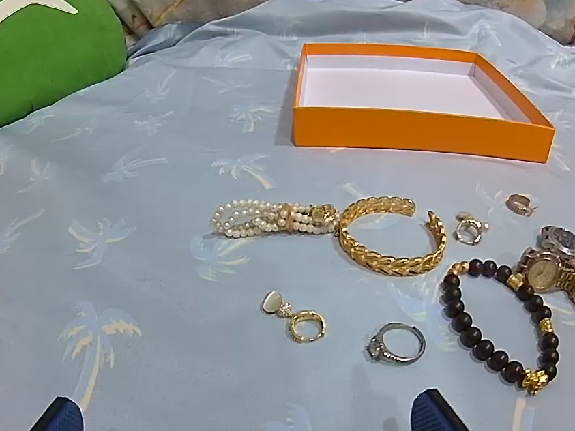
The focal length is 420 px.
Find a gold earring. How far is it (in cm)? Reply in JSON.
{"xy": [298, 319], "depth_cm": 17.9}
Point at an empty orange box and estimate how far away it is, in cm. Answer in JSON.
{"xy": [417, 131], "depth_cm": 27.1}
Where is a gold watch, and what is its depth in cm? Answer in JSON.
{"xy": [564, 277], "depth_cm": 16.6}
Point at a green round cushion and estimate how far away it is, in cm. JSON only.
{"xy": [4, 55], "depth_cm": 42.3}
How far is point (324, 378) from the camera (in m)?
0.157
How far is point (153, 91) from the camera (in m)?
0.416
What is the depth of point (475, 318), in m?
0.167
